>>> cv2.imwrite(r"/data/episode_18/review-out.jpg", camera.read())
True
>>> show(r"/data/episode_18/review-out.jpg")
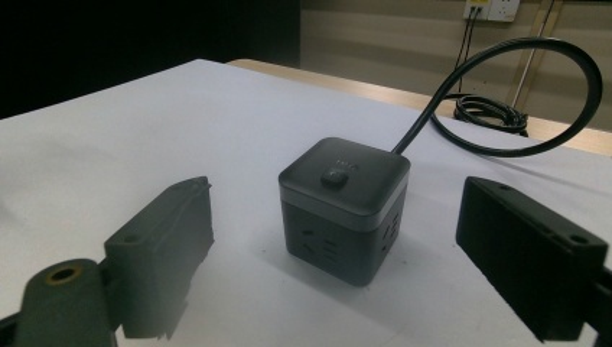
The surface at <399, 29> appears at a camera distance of one thousand three hundred thirty-eight millimetres.
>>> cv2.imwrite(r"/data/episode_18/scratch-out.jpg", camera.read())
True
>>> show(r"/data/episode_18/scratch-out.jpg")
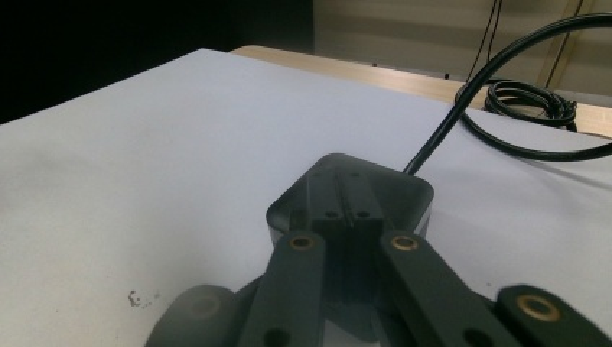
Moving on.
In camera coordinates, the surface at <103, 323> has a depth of one hundred sixty-seven millimetres.
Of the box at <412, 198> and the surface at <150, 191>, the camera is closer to the box at <412, 198>.
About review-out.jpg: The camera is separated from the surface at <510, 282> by eighty millimetres.
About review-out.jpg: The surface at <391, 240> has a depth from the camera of one hundred ninety-four millimetres.
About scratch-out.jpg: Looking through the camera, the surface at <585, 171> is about two hundred seventeen millimetres away.
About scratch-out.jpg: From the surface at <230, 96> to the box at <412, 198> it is two hundred ninety-six millimetres.
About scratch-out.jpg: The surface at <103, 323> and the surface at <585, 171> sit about three hundred eighteen millimetres from each other.
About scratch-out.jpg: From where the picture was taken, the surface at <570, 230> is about one hundred eighty-two millimetres away.
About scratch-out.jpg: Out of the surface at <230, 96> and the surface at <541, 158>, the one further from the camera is the surface at <230, 96>.
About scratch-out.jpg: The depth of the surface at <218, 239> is two hundred four millimetres.
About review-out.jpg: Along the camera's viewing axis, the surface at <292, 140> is three hundred seventeen millimetres out.
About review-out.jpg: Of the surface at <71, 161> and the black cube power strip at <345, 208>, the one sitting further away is the surface at <71, 161>.
